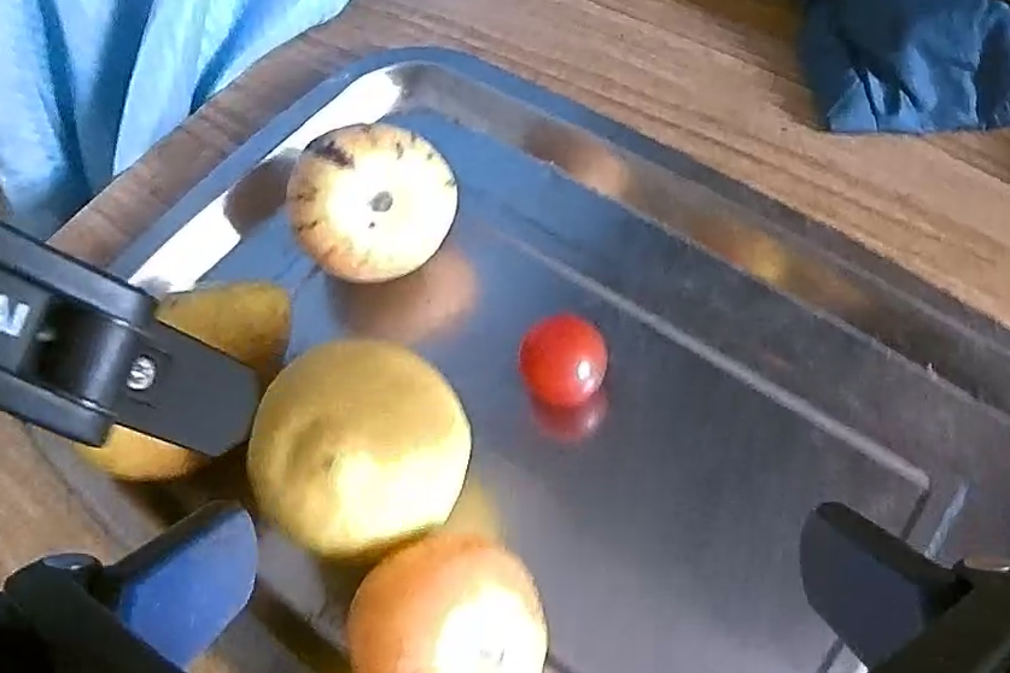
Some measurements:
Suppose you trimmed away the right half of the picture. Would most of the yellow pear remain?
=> yes
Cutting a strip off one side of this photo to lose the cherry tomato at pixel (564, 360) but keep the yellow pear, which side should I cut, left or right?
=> right
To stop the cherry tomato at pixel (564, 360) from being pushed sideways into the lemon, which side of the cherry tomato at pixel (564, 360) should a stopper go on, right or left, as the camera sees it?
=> left
